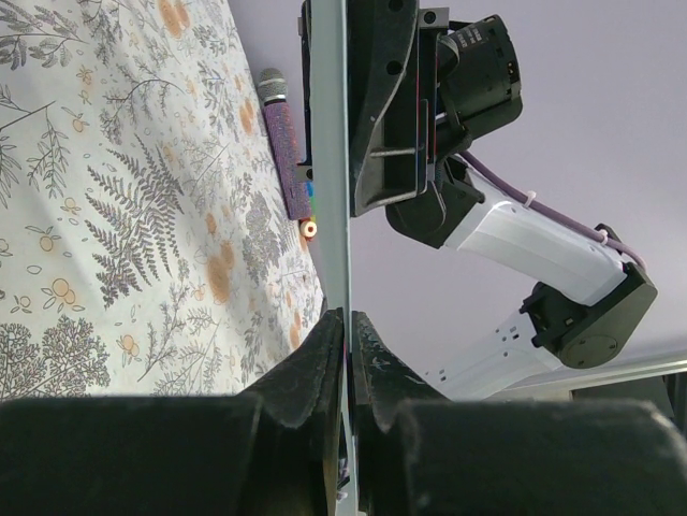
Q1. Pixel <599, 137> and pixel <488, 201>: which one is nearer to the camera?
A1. Pixel <488, 201>

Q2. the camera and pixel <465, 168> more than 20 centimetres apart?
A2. Yes

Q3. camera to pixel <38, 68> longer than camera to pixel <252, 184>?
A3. No

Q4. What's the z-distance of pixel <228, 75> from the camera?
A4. Approximately 59.9 centimetres

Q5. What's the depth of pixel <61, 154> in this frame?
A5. Approximately 27.1 centimetres

